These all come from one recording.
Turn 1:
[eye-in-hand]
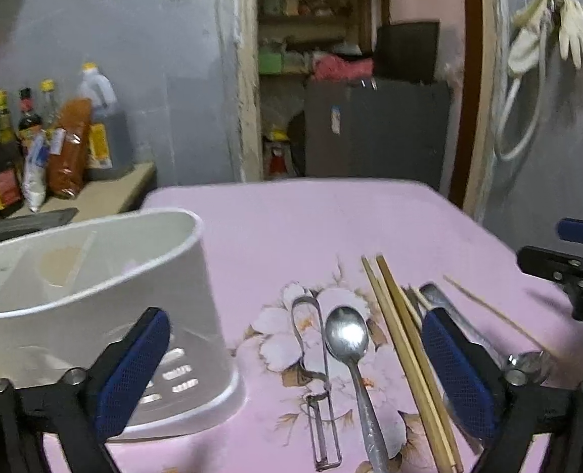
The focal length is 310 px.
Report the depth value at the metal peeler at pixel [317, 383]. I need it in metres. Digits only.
0.199
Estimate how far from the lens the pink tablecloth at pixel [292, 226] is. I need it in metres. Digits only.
0.382
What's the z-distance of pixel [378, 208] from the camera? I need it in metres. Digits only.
0.428
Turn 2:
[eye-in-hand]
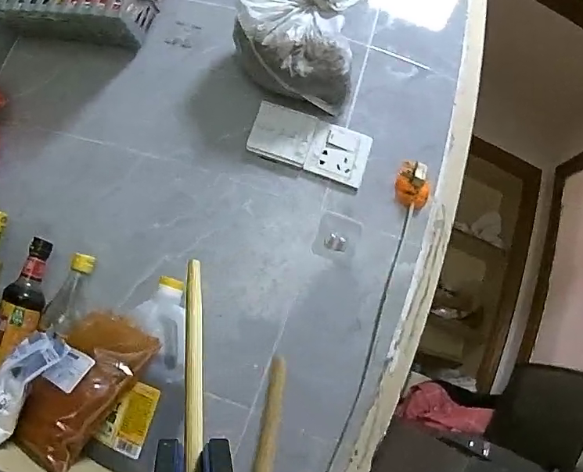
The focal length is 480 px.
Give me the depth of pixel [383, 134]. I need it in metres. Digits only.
0.723
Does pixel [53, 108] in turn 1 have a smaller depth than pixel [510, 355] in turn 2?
Yes
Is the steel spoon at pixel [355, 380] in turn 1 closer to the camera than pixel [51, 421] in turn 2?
Yes
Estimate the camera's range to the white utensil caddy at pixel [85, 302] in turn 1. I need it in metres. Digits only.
0.105
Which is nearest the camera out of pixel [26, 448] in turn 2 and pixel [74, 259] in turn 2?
pixel [26, 448] in turn 2
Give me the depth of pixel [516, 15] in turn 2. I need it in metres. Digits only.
1.596
